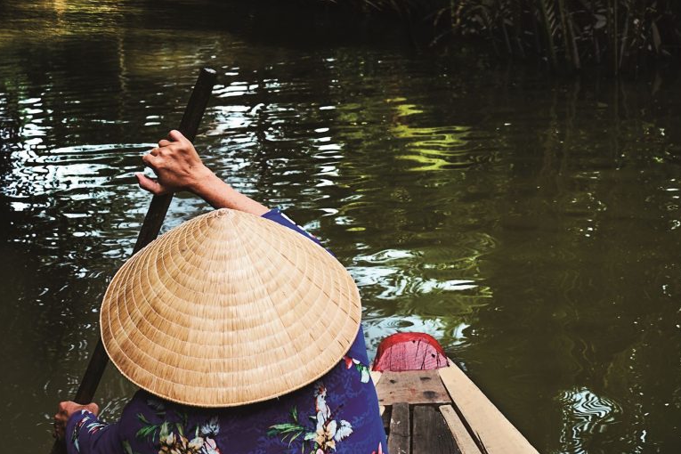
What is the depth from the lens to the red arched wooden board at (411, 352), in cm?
338.9
